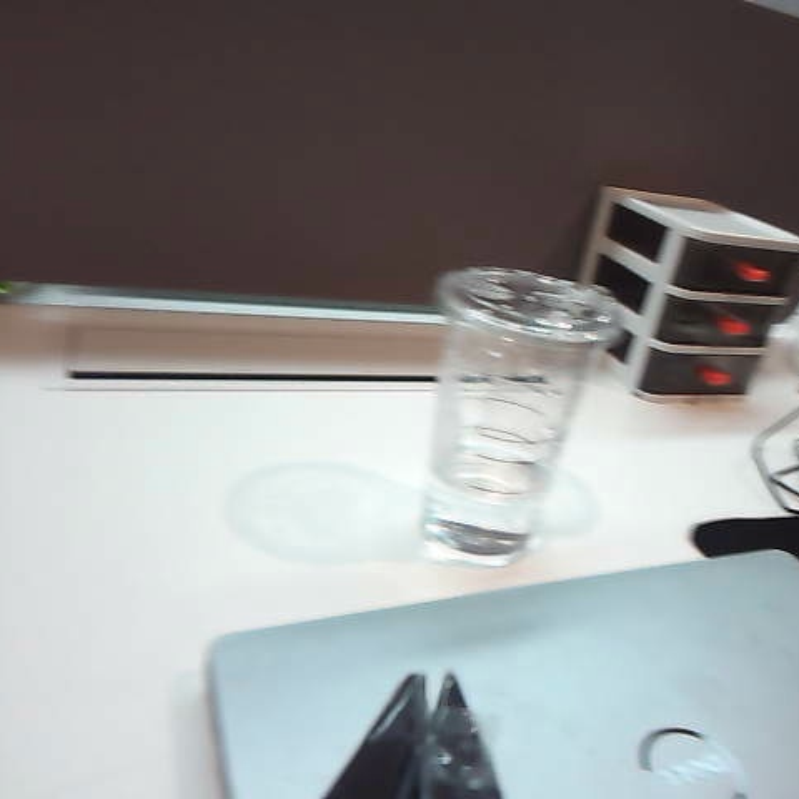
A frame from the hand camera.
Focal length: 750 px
Operator: How far is the cup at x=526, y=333 in front of your fingers, counting only the gripper's forward direction?
Robot: 252 mm
Operator: Is the cup on the gripper's right or left side?
Robot: Right
